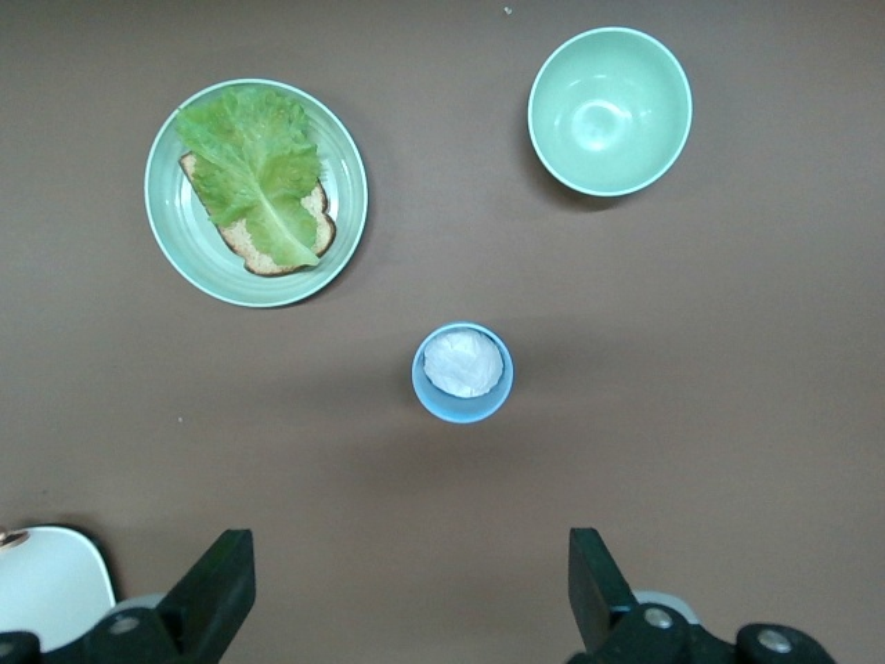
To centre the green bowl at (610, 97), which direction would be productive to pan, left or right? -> Right.
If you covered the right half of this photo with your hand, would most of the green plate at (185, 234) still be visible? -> Yes.
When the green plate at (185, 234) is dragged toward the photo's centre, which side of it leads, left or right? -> Right.
